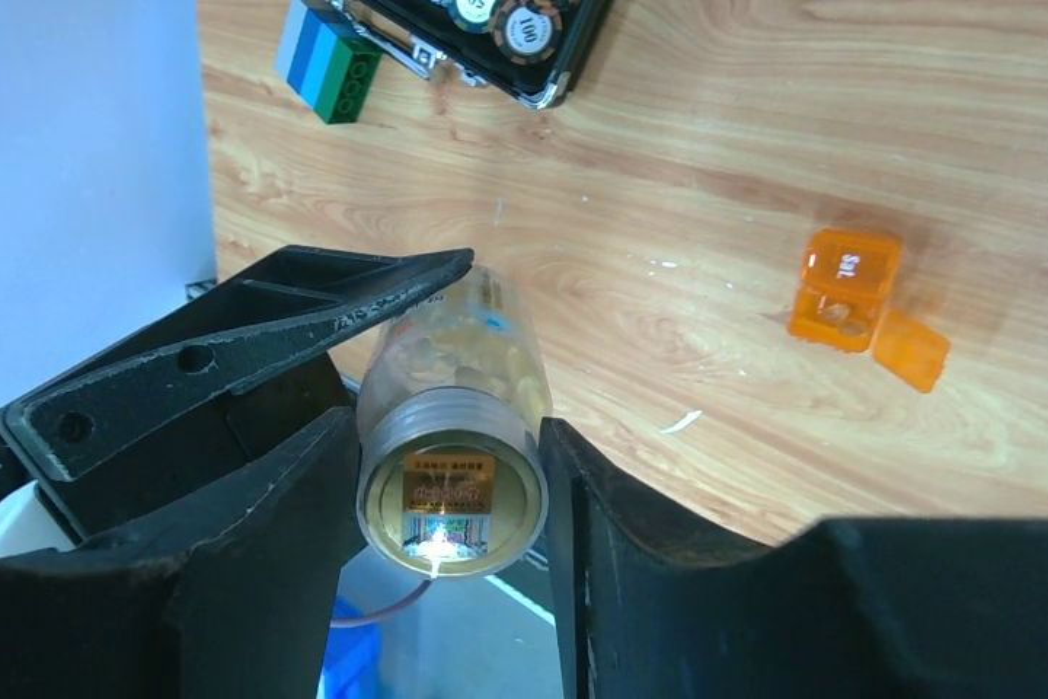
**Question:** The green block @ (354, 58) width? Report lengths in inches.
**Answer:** Best guess: 1.4 inches.

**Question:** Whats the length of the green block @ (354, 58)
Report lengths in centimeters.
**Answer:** I'd say 6.7 centimeters.

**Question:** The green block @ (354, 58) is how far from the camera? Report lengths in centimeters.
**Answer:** Its depth is about 46.7 centimeters.

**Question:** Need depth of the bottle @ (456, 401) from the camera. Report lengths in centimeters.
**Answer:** Roughly 13.2 centimeters.

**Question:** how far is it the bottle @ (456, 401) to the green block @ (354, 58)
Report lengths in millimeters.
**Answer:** I get 413 millimeters.

